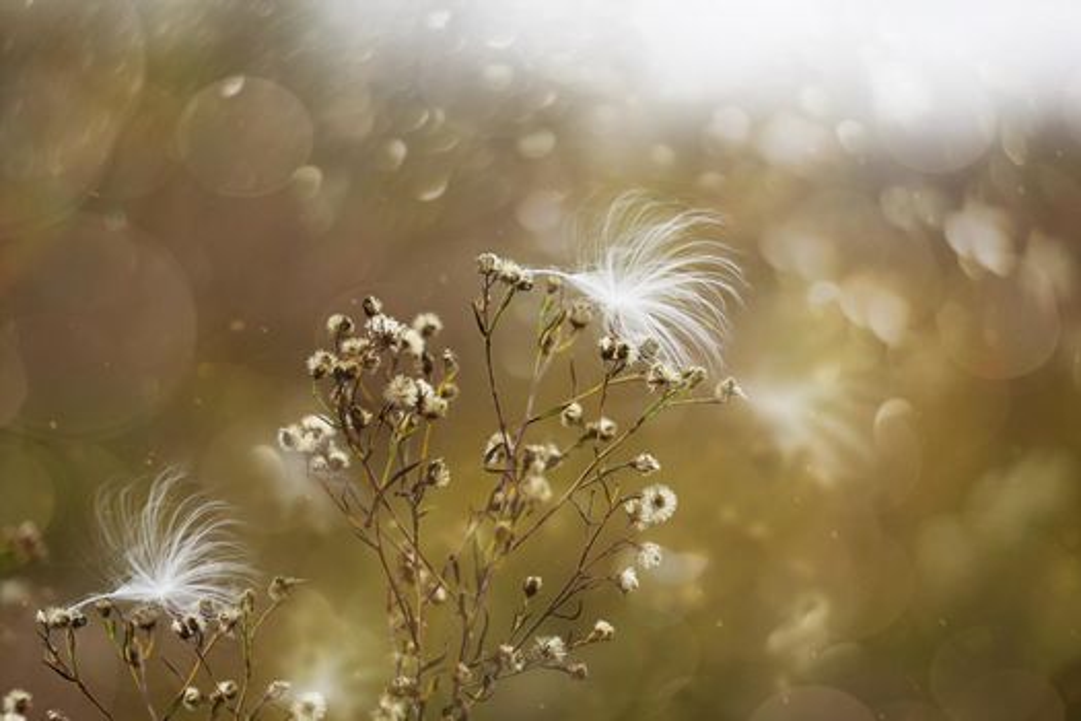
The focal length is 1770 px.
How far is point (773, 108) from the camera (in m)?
0.461
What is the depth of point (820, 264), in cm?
45.9
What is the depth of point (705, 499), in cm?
45.2
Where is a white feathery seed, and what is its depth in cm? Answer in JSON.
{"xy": [659, 279], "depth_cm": 38.5}
